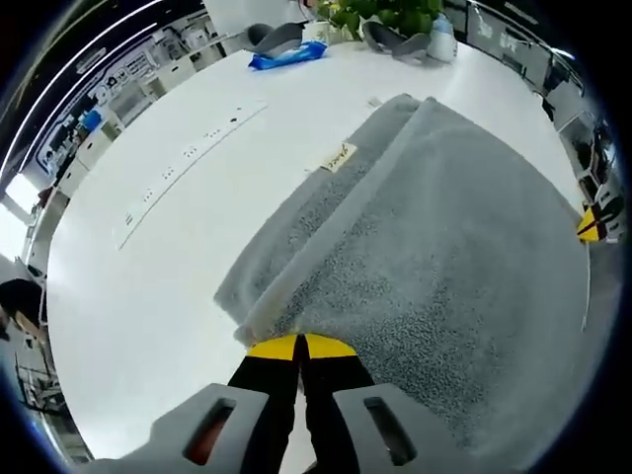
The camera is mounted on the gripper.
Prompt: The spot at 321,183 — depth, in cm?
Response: 17.2cm

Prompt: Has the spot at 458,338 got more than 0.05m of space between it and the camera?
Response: Yes

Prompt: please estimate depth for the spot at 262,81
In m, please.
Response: 0.308m

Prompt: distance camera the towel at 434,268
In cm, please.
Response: 11.8cm

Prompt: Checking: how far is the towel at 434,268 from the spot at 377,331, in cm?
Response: 5.5cm

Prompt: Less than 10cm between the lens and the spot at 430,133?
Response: No

